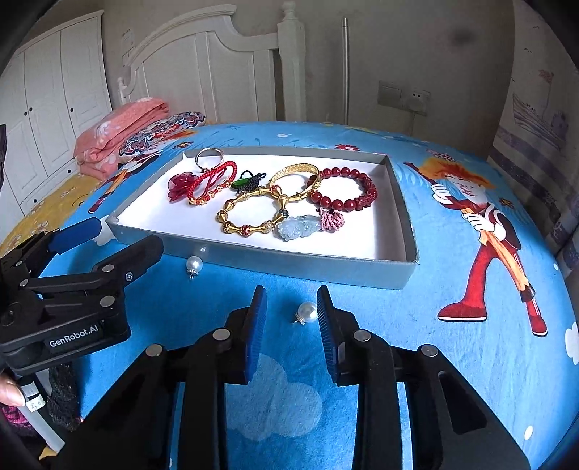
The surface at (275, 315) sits 143 millimetres from the camera.
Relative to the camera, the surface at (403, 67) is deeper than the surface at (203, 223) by 270 millimetres.
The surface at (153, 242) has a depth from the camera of 122 millimetres.
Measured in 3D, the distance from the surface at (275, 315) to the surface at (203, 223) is 125 millimetres.
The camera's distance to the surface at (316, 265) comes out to 144 millimetres.
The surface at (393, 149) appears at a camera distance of 339 millimetres.
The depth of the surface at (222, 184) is 253 millimetres.
